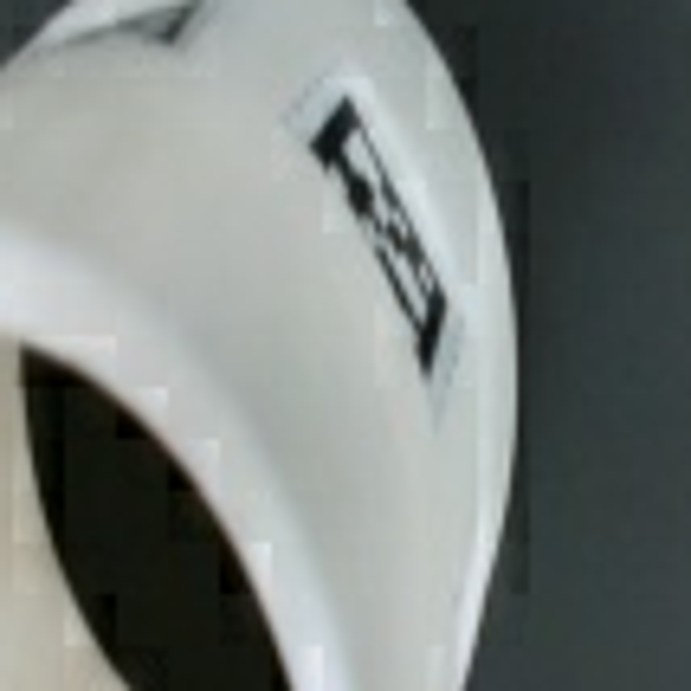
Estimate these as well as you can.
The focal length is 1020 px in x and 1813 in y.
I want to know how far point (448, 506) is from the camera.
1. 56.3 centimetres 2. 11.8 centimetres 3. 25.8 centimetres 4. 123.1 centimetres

2

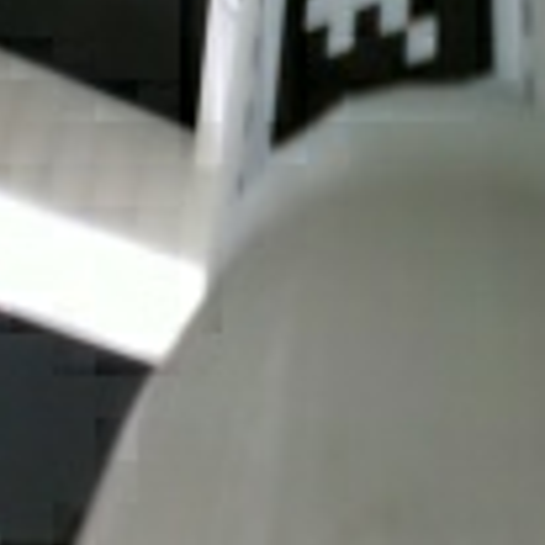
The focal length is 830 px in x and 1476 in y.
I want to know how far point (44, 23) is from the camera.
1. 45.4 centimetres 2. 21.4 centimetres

2

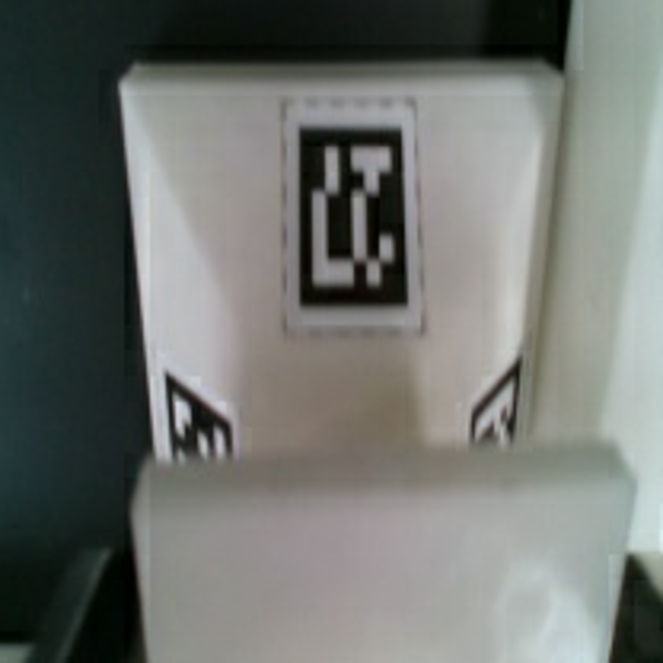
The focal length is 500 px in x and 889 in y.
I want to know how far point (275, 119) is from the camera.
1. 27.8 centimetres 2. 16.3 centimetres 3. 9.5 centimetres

3

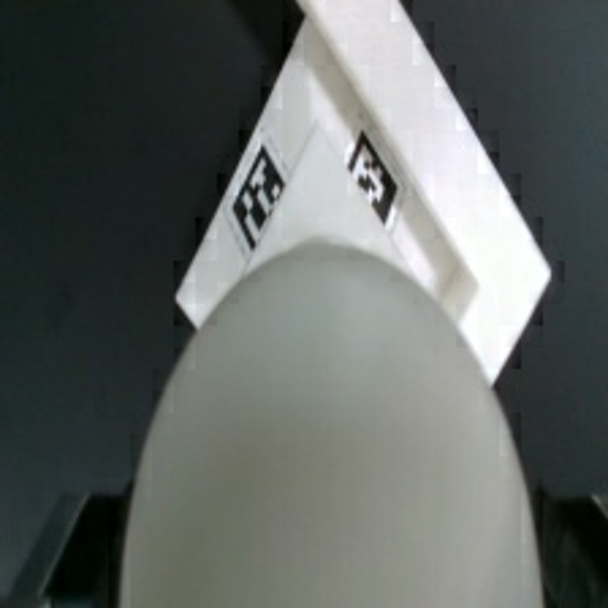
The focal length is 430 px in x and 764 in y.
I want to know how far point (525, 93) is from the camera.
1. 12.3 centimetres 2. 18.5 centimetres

2

